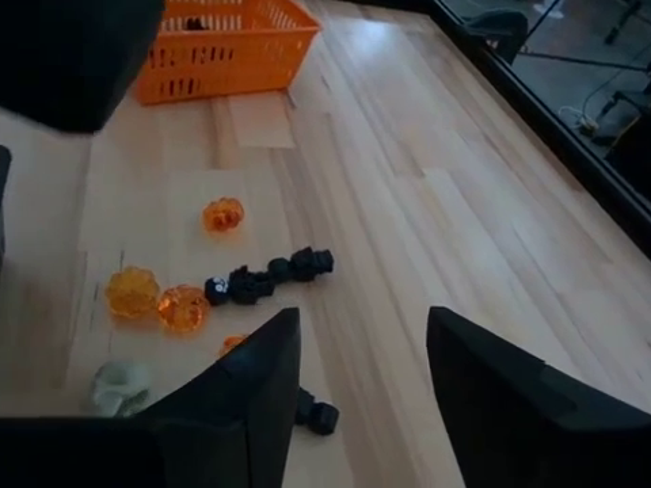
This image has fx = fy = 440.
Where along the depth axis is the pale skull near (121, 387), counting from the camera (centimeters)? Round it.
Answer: 17 cm.
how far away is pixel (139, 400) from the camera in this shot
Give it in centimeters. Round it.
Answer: 17 cm.
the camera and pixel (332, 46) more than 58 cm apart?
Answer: Nope.
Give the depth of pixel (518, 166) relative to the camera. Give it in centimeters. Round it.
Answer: 38 cm.
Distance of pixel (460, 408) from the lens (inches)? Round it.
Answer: 3 in.
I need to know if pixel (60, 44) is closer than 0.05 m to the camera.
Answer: Nope.
